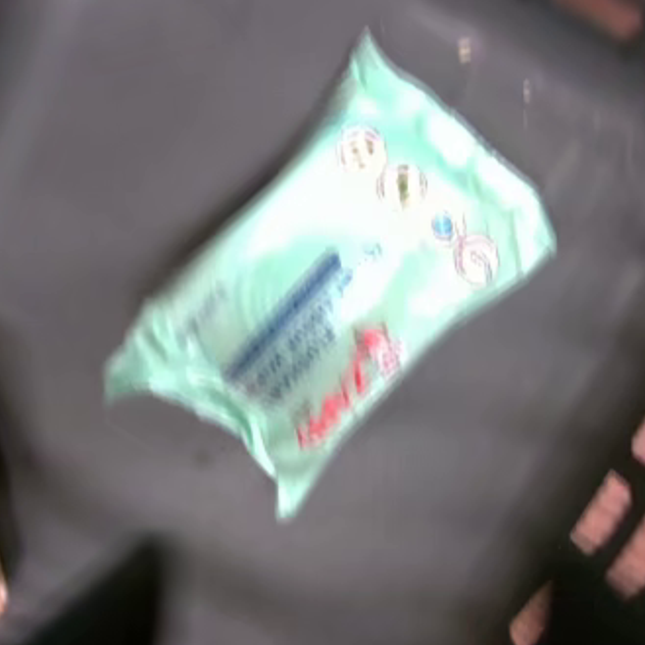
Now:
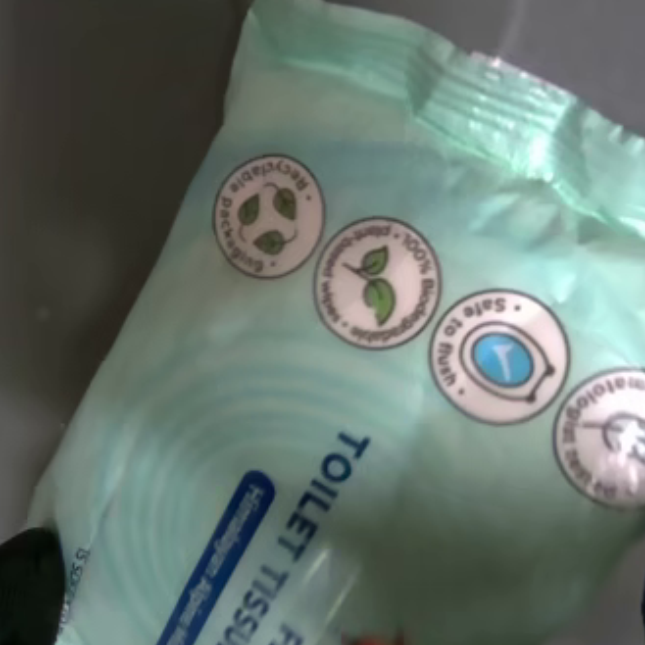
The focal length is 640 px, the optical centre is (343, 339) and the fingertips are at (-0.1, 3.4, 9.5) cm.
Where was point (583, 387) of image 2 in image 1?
[467, 238]
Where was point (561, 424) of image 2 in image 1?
[458, 250]
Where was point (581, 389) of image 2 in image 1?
[466, 238]
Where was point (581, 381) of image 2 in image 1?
[466, 235]
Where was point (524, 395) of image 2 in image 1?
[447, 237]
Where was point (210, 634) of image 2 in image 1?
[286, 334]
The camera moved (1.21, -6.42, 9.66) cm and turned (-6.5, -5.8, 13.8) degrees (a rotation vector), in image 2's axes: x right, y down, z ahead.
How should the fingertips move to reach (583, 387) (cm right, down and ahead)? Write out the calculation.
Match in image 1: (467, 238)
Lens distortion: small
With the camera's turn undone = (467, 238) rotated by (6.5, 5.8, -13.8) degrees = (501, 123)
Disparity in y = 123 - 387 = -264 px
Pixels from centre = 123 - 339 = -216 px
Depth = (focal length * move down - pixels from centre * move ahead) / disparity = (640 * (-6.42) - (-216) * 9.66) / (-264) = (-4108.8 - (-2086.56)) / (-264) = -2022.24 / (-264) = 7.7 cm
Right of the camera = (x - centre x) * depth / focal length = (583 - 343) * 7.7 / 640 = 2.9 cm
Down from the camera = (y - centre y) * depth / focal length = (387 - 339) * 7.7 / 640 = 0.6 cm
Offset = (right, down, depth) - fingertips = (2.9, 0.6, 7.7) - (-0.1, 3.4, 9.5) = (3.0, -2.8, -1.8) cm
Between the fingers? no
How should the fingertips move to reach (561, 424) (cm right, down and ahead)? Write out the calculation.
Match in image 1: (458, 250)
Lens distortion: small
With the camera's turn undone = (458, 250) rotated by (6.5, 5.8, -13.8) degrees = (495, 138)
Disparity in y = 138 - 424 = -286 px
Pixels from centre = 138 - 339 = -201 px
Depth = (focal length * move down - pixels from centre * move ahead) / disparity = (640 * (-6.42) - (-201) * 9.66) / (-286) = (-4108.8 - (-1941.66)) / (-286) = -2167.14 / (-286) = 7.6 cm
Right of the camera = (x - centre x) * depth / focal length = (561 - 343) * 7.6 / 640 = 2.6 cm
Down from the camera = (y - centre y) * depth / focal length = (424 - 339) * 7.6 / 640 = 1.0 cm
Offset = (right, down, depth) - fingertips = (2.6, 1.0, 7.6) - (-0.1, 3.4, 9.5) = (2.7, -2.4, -1.9) cm
Between the fingers? no
